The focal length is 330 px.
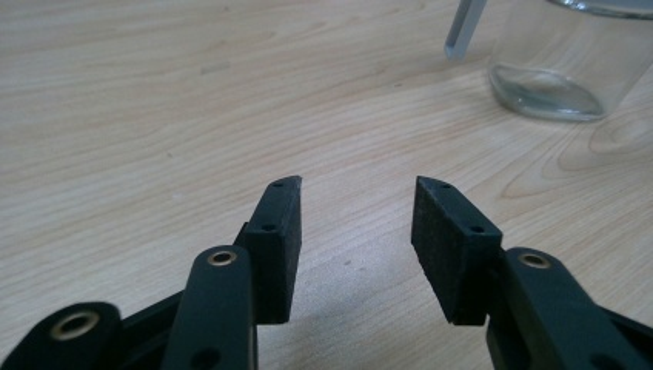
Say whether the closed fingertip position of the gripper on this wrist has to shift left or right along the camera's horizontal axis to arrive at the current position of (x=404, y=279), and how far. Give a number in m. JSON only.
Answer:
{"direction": "right", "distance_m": 0.022}

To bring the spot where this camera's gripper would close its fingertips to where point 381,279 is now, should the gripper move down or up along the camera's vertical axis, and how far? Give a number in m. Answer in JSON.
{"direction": "down", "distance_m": 0.032}

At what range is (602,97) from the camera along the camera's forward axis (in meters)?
0.196

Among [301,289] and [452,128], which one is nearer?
[301,289]

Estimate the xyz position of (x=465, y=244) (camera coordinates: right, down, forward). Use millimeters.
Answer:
(29, 12, 71)

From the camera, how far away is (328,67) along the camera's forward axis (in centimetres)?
25.0

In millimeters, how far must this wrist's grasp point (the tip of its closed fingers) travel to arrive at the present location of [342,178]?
62

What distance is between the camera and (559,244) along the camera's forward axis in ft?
0.493

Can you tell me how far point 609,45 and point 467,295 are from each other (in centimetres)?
18.7

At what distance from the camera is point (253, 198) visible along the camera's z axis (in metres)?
0.162

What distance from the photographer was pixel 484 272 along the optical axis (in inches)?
2.84

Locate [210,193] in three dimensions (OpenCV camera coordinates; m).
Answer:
(-0.058, 0.003, 0.163)

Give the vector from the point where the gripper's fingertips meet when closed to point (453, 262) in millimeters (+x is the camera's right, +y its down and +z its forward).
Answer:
(19, 12, -37)

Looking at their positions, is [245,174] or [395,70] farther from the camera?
[395,70]

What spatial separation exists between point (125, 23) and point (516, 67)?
12.39 inches

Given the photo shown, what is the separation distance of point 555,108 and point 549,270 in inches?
7.19

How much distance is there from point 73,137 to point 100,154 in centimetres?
2.6

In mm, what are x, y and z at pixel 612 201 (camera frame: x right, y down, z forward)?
(146, 7, 169)

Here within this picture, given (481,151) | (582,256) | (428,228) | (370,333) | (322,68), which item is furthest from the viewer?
(322,68)

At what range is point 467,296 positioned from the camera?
0.074 m

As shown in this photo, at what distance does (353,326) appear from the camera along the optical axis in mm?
123

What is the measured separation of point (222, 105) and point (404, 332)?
0.553ft

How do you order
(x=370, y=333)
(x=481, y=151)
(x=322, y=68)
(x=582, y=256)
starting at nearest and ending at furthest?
(x=370, y=333) → (x=582, y=256) → (x=481, y=151) → (x=322, y=68)

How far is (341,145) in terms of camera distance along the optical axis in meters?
0.190

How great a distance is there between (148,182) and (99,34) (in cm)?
19.1

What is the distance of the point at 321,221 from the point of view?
0.505ft
